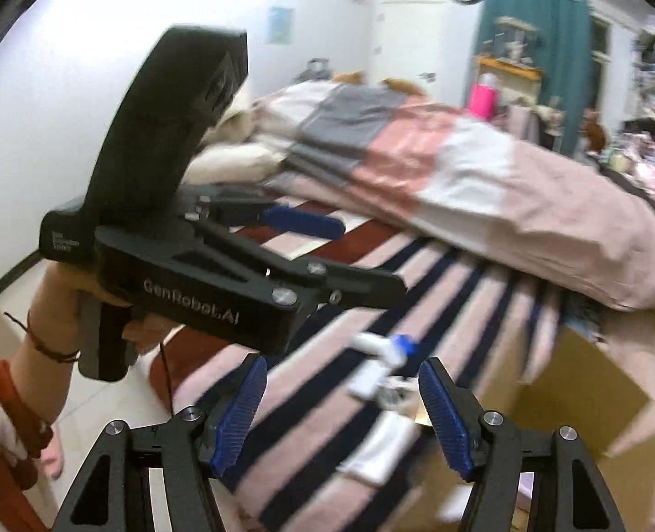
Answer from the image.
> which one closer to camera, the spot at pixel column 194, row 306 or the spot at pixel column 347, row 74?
The spot at pixel column 194, row 306.
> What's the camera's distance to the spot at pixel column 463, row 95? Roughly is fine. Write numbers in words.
Two hundred twenty-seven centimetres.
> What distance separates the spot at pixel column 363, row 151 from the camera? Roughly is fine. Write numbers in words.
Sixty centimetres.
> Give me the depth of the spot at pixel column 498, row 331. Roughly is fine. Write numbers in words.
Thirty-eight centimetres.
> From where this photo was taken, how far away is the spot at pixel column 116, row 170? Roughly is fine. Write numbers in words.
Eight centimetres.
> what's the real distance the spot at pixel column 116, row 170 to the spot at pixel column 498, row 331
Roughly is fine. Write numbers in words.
Forty-eight centimetres.
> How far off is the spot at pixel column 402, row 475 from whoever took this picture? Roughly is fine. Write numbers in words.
Twenty-two centimetres.
